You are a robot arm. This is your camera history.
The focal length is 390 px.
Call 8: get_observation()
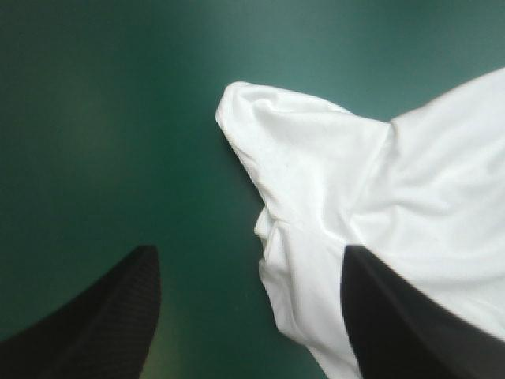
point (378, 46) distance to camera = 381 mm
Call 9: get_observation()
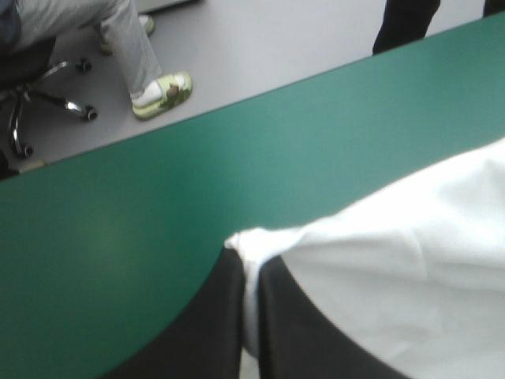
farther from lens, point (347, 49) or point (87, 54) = point (87, 54)
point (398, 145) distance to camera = 451 mm
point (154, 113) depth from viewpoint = 1514 mm
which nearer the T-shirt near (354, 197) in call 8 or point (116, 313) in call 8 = point (116, 313) in call 8
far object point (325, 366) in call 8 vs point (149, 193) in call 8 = point (149, 193) in call 8
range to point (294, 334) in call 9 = 72 mm
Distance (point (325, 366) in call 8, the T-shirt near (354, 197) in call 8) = 140 mm
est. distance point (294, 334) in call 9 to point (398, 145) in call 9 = 417 mm
